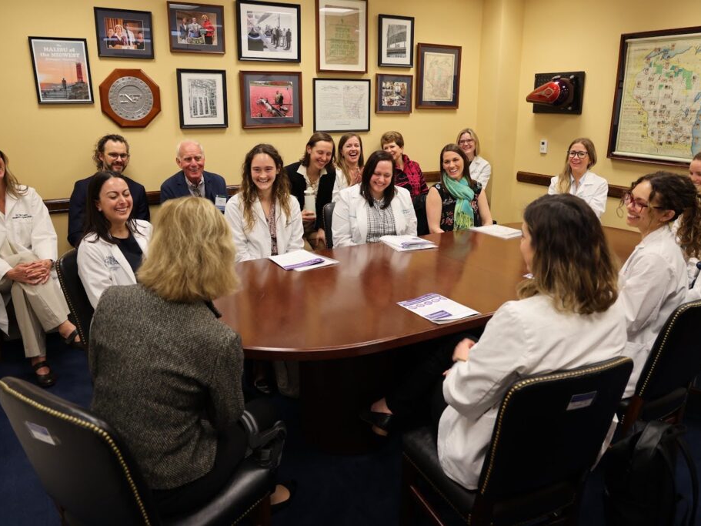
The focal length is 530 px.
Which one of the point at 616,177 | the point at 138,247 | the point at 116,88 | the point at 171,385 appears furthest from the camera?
the point at 616,177

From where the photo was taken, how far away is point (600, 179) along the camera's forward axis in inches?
156

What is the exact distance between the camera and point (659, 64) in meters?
3.95

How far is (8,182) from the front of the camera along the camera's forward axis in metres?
3.17

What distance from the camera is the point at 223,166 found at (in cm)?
414

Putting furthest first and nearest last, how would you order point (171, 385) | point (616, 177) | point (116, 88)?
point (616, 177) > point (116, 88) > point (171, 385)

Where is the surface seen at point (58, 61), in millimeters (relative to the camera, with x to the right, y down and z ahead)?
(-1900, -1309, 3469)

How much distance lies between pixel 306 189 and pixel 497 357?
289 cm

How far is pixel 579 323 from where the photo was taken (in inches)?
50.6

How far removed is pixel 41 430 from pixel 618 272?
1368 millimetres

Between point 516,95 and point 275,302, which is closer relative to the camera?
point 275,302

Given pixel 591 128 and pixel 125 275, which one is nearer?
pixel 125 275

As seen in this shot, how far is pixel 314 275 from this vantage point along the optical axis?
2384mm

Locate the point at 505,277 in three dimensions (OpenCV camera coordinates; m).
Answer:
(0.70, 0.07, 2.38)

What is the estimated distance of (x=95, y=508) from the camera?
1186 millimetres

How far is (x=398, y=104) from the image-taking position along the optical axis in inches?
188

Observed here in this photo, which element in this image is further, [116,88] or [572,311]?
[116,88]

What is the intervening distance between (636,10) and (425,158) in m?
2.03

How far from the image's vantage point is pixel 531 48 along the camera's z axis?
4904 mm

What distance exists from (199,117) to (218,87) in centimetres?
26

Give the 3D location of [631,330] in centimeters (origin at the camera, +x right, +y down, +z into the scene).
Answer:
(101, 24, 189)

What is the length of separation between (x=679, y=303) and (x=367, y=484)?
1.37 meters

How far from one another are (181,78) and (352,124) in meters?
1.46
